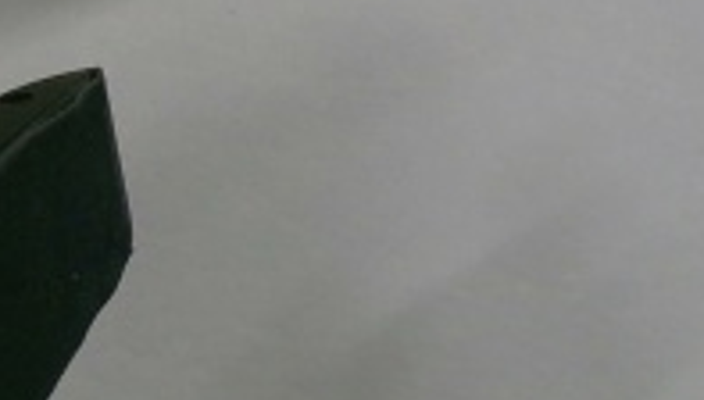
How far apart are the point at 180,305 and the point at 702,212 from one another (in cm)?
11.1

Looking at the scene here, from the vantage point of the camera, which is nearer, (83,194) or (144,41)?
(83,194)

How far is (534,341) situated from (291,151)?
0.066 metres

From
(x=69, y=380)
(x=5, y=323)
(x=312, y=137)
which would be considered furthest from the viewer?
(x=312, y=137)

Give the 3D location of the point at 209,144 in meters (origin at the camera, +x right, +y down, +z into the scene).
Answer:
(-0.031, -0.012, 0.173)

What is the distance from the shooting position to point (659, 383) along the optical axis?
14.4 cm

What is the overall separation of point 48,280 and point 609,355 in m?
0.106

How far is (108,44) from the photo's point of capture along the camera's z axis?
0.616 feet

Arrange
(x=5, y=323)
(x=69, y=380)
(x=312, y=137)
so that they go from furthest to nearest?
(x=312, y=137) > (x=69, y=380) > (x=5, y=323)

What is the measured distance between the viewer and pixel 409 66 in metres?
0.185

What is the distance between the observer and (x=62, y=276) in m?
0.086

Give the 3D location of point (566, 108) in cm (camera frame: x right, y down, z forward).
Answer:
(5.0, -2.1, 17.8)

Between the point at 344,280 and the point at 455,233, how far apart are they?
2.5 centimetres

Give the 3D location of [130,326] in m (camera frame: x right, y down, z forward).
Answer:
(-0.042, 0.024, 0.150)

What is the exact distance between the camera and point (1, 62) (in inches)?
7.26

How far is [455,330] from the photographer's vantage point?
0.493 ft

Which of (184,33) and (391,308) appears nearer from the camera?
(391,308)

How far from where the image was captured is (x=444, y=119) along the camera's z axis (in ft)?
0.579

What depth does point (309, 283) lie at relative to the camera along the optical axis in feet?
0.509

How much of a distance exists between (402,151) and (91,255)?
0.092 meters

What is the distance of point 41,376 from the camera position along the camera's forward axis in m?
0.082

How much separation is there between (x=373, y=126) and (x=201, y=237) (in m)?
0.045

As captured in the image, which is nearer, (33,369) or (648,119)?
(33,369)
